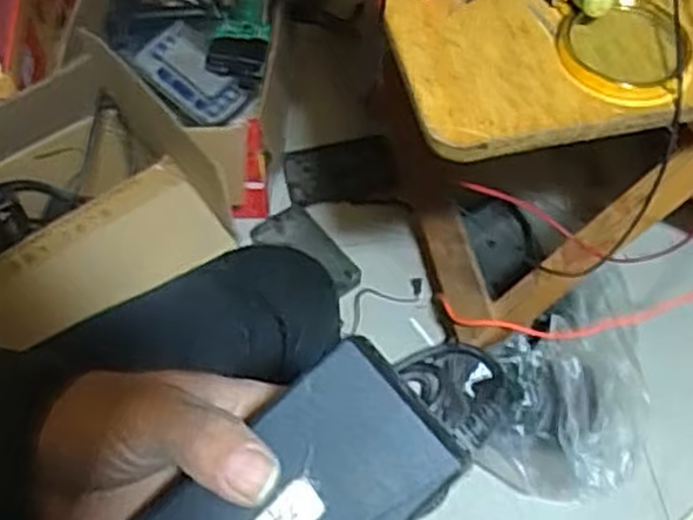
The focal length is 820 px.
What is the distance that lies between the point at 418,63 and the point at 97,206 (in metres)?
0.372

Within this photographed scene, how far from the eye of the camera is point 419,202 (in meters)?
1.118

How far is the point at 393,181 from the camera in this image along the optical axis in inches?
45.42

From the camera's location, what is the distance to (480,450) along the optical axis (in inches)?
36.19

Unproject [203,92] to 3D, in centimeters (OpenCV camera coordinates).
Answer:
(-17.7, -21.2, 104.3)

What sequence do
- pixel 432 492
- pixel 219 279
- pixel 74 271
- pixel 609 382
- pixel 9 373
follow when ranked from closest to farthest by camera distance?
pixel 432 492 < pixel 9 373 < pixel 219 279 < pixel 74 271 < pixel 609 382

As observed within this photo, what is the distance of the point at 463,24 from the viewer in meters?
0.568

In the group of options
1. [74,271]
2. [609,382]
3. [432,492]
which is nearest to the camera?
[432,492]

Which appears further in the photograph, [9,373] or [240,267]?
[240,267]

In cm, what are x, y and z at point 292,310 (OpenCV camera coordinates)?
(-3.9, 3.7, 63.0)

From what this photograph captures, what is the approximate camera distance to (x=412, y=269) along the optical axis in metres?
1.071

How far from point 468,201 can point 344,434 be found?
2.644 feet

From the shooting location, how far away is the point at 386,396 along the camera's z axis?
0.319 metres

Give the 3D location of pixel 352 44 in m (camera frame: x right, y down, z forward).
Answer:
(0.010, -0.340, 1.274)

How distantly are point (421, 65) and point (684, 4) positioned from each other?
0.687ft

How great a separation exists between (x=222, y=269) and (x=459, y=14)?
0.875 feet

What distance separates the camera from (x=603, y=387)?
0.883m

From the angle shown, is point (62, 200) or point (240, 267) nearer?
point (240, 267)

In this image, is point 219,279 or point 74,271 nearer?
point 219,279

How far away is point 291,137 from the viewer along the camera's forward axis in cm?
119.8

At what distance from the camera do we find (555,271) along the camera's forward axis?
0.880m

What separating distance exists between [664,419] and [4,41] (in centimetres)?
85.8

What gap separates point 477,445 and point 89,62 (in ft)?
1.841
